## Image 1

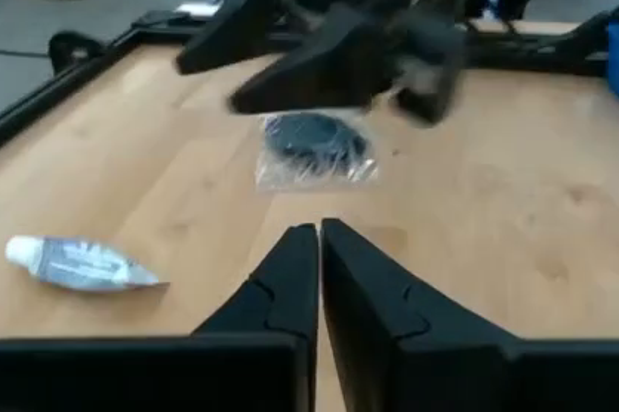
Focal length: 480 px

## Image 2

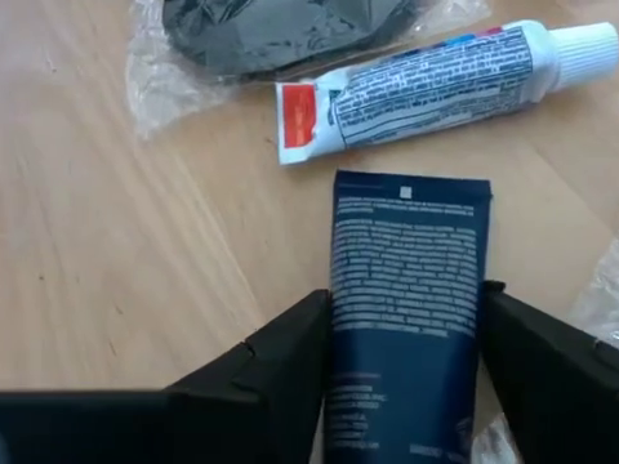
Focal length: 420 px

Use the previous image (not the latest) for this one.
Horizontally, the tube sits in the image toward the left.
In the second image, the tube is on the right.
